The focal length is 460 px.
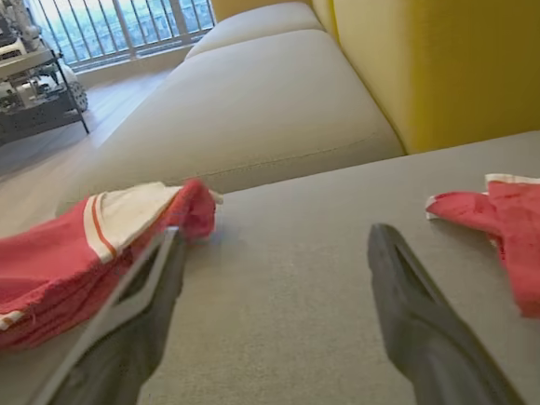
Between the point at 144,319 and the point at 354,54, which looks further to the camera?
the point at 354,54

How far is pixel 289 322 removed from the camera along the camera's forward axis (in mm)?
288

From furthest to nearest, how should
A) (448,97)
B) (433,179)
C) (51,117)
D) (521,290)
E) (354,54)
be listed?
1. (51,117)
2. (354,54)
3. (448,97)
4. (433,179)
5. (521,290)

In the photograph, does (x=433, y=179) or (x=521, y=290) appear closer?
(x=521, y=290)

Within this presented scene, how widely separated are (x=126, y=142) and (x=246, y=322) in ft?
2.03

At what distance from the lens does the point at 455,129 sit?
0.57 meters

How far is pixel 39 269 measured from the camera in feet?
1.15

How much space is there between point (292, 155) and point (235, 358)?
43.9 cm

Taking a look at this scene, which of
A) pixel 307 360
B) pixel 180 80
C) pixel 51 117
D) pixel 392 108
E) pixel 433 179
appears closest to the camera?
pixel 307 360

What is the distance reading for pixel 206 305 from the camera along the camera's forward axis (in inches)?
12.65

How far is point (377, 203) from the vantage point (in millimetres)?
387

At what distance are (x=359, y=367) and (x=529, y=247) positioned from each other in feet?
0.34

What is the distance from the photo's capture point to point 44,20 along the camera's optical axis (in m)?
3.48

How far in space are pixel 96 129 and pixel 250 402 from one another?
237.4 cm

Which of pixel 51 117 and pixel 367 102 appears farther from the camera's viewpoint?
pixel 51 117

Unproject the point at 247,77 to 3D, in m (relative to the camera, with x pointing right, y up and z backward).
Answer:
(-0.049, 0.281, -1.030)

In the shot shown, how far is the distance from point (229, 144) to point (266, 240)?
36.7 centimetres

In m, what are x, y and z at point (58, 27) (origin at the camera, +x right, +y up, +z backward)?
(-1.659, 1.370, -3.523)

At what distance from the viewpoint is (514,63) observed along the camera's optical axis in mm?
518

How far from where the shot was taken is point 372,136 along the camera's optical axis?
0.67m

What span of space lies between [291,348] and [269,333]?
0.02 metres

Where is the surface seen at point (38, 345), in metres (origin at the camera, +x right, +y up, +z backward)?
(-0.160, -0.099, -0.329)

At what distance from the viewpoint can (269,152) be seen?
0.69 meters
